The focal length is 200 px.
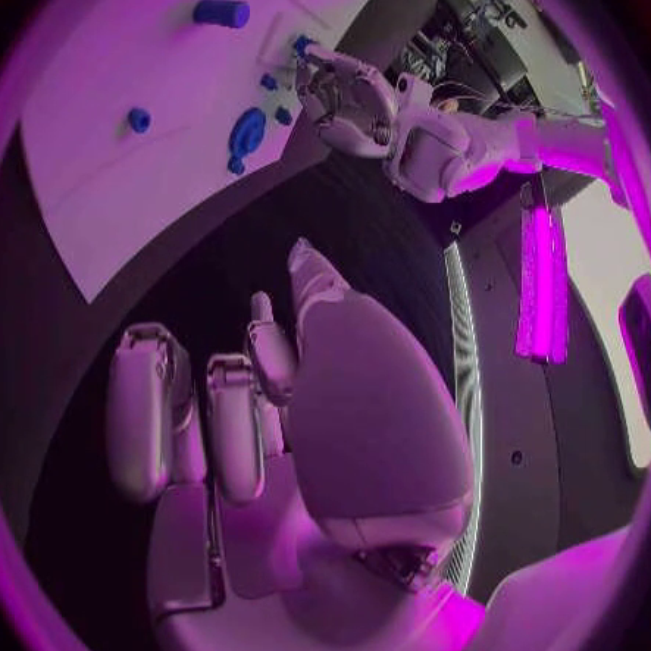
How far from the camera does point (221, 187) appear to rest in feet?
0.820

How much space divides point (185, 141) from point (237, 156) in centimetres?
9.2

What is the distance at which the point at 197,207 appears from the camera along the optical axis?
23.6 cm

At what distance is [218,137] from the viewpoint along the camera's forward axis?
0.172 metres

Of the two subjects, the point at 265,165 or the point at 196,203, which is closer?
the point at 196,203

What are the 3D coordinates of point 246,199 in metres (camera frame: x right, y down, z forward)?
(-0.167, -0.218, 0.371)

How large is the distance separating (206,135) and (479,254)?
9.016 feet

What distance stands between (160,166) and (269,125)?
0.189m

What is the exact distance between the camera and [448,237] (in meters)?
2.488

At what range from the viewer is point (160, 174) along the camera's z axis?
0.130 m

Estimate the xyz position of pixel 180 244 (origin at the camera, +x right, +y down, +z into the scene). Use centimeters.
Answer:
(-22.3, -10.3, 24.7)

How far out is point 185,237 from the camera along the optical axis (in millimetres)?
251

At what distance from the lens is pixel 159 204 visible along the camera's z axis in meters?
0.154

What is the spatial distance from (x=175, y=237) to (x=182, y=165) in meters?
0.104

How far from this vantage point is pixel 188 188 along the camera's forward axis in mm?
186

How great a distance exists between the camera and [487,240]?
1971mm

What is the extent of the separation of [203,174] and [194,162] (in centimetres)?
3.0

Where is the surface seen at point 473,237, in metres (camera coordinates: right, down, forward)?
(2.040, -0.980, 2.196)

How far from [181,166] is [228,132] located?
71 millimetres
